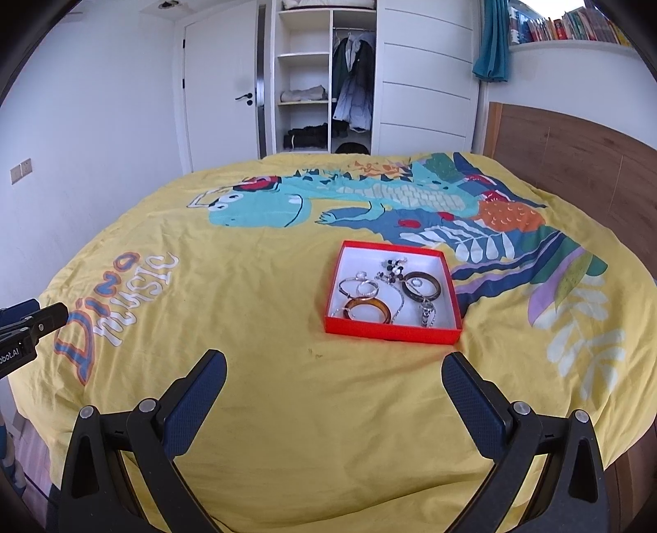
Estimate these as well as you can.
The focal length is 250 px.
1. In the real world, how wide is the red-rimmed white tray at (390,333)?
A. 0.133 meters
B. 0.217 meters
B. 0.217 meters
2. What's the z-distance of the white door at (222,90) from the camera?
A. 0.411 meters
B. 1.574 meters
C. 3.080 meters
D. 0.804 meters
B. 1.574 meters
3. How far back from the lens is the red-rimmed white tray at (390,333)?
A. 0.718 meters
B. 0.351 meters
B. 0.351 meters
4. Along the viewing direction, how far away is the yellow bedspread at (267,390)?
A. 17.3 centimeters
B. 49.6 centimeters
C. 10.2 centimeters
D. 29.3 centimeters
D. 29.3 centimeters
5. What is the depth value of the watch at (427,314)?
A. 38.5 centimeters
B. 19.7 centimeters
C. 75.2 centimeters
A. 38.5 centimeters
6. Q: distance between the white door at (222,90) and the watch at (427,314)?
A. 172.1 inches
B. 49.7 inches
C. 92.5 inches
C. 92.5 inches
